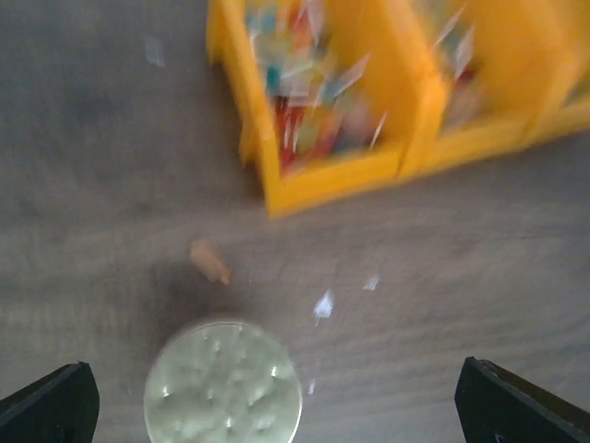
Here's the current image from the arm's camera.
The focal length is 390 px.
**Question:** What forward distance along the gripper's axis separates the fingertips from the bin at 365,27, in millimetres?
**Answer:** 257 millimetres

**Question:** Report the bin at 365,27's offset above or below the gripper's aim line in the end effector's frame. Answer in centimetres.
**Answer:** up 9.6 centimetres

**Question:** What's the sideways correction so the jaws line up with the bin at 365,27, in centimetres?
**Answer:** right 6.6 centimetres

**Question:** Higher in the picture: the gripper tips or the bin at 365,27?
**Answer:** the bin at 365,27

